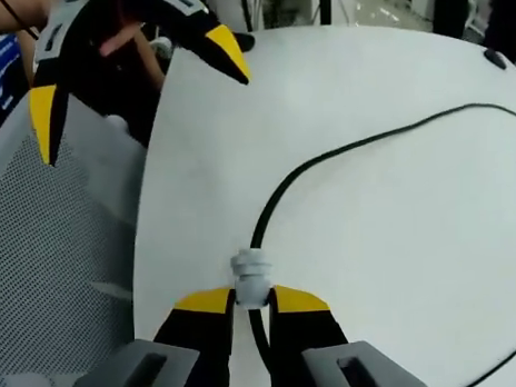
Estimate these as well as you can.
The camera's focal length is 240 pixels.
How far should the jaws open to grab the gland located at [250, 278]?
roughly 0.7 in
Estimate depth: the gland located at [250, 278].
roughly 4.3 in
